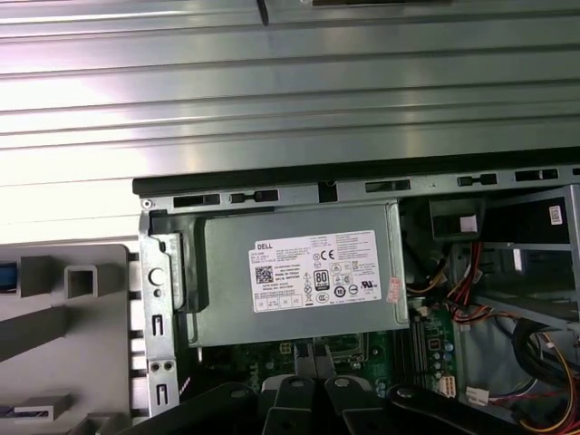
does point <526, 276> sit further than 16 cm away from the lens Yes
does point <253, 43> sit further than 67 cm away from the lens No
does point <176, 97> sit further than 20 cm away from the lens Yes
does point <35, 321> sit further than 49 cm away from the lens No
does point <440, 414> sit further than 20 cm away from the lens No
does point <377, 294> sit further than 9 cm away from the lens Yes
